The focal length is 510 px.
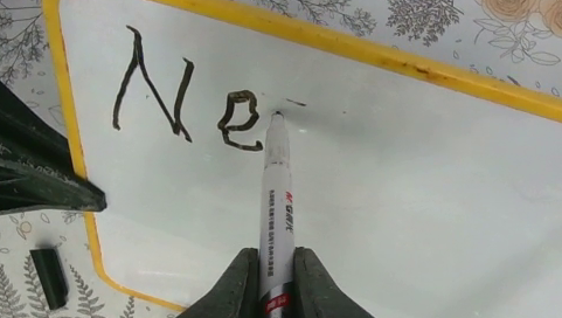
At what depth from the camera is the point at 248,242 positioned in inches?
9.80

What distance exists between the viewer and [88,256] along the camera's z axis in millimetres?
333

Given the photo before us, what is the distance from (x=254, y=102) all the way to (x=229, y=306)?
4.04 inches

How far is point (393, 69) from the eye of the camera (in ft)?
0.537

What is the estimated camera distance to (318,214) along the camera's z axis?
0.223 meters

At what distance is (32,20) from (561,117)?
32.0 cm

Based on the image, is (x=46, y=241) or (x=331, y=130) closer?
(x=331, y=130)

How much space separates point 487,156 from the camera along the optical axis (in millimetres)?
179

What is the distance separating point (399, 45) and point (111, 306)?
0.260 m

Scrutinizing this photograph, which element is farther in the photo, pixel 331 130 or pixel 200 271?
pixel 200 271

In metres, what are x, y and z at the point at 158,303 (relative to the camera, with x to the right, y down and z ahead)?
(-0.079, 0.093, 0.319)

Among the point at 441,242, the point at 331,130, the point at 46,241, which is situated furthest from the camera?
the point at 46,241

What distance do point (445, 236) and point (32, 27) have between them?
0.960ft

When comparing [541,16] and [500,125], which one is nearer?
[500,125]

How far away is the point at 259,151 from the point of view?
0.664 ft

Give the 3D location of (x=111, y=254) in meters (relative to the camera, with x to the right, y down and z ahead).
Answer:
(-0.097, 0.055, 0.285)

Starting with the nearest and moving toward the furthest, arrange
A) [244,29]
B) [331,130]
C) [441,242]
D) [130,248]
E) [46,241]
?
[244,29] → [331,130] → [441,242] → [130,248] → [46,241]

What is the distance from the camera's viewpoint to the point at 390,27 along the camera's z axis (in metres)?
0.344

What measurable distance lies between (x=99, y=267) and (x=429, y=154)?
20.8cm

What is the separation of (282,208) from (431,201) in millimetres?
81

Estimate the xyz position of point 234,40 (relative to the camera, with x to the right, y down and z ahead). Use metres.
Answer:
(-0.015, -0.039, 0.171)

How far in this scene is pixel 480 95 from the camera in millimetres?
162

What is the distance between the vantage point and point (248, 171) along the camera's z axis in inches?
8.37
